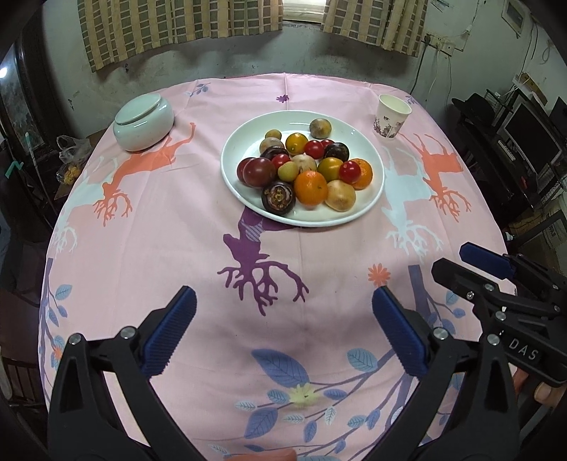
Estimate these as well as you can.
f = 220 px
pixel [118, 203] observed depth	11.5in
pixel [448, 280] or pixel [274, 83] in front	pixel [448, 280]
pixel [141, 287]-pixel [364, 177] closer to camera	pixel [141, 287]
